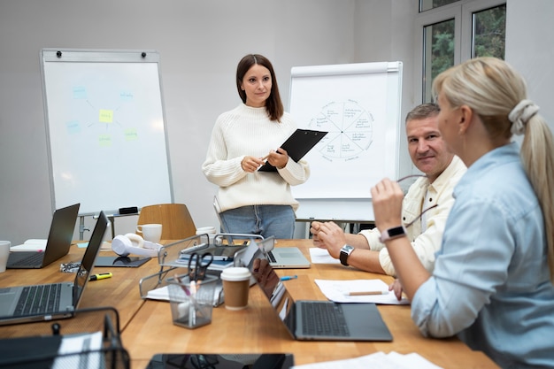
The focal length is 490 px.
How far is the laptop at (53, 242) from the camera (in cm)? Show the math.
Opposite edges: (7, 269), (79, 203)
True size parallel to the image plane ≈ 38.9 cm
Size in pixels = sqrt((79 - 7)^2 + (269 - 203)^2) = 98 px
Distance = focal length * true size / size in pixels = 490 * 38.9 / 98 = 194.5 cm
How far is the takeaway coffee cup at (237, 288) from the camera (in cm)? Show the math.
Opposite edges: (235, 267), (235, 310)
True size parallel to the image plane ≈ 11.4 cm
Size in pixels = 310 - 267 = 43 px
Distance = focal length * true size / size in pixels = 490 * 11.4 / 43 = 129.9 cm
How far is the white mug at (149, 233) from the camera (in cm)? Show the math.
Opposite edges: (136, 231), (162, 231)
True size parallel to the image plane ≈ 11.1 cm
Size in pixels = 162 - 136 = 26 px
Distance = focal length * true size / size in pixels = 490 * 11.1 / 26 = 209.2 cm
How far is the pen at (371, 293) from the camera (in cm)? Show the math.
Opposite edges: (347, 294), (389, 292)
True size parallel to the image plane ≈ 11.7 cm
Size in pixels = sqrt((389 - 347)^2 + (294 - 292)^2) = 42 px
Distance = focal length * true size / size in pixels = 490 * 11.7 / 42 = 136.5 cm
